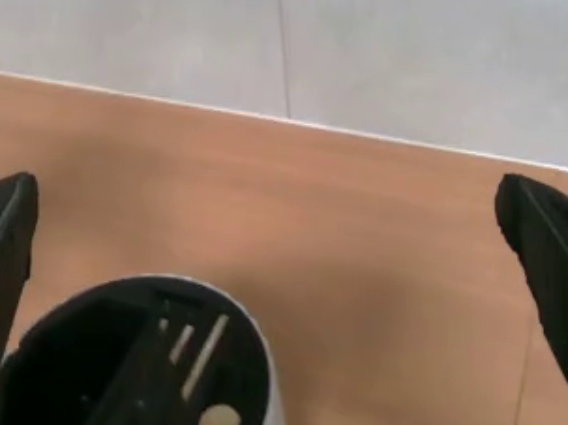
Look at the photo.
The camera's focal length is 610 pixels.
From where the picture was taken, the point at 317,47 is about 69.4 cm away.
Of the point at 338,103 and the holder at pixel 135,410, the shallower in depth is the holder at pixel 135,410.
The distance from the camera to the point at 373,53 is 66.9 cm.
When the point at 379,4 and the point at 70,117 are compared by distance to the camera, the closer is the point at 379,4.
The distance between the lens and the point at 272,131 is 76.9 cm.
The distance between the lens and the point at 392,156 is 71.1 cm.
